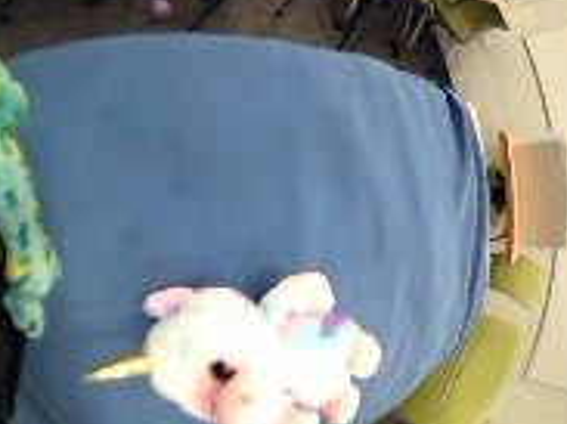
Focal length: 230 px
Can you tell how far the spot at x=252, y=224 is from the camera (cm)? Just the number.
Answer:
15.3
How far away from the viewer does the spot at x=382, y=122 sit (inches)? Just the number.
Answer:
8.6
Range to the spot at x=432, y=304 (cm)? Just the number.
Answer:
26.4
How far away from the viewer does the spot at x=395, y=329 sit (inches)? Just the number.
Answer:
8.9
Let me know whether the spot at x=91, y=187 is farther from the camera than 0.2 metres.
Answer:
Nope.
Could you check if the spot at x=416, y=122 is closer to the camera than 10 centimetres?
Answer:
Nope.
